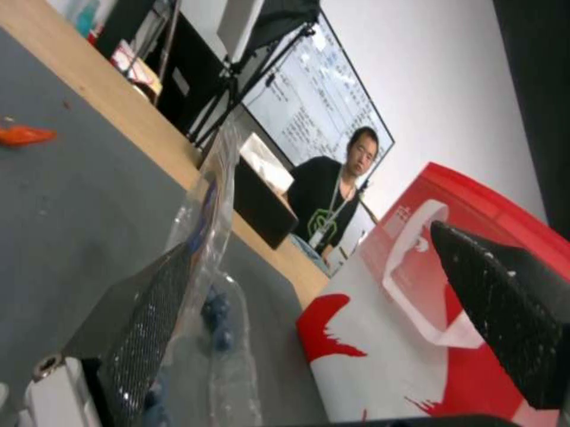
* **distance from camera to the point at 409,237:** 35 centimeters.
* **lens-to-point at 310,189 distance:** 209 centimeters.
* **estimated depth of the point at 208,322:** 30 centimeters.
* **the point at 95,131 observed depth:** 36 centimeters.
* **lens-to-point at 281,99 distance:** 259 centimeters.
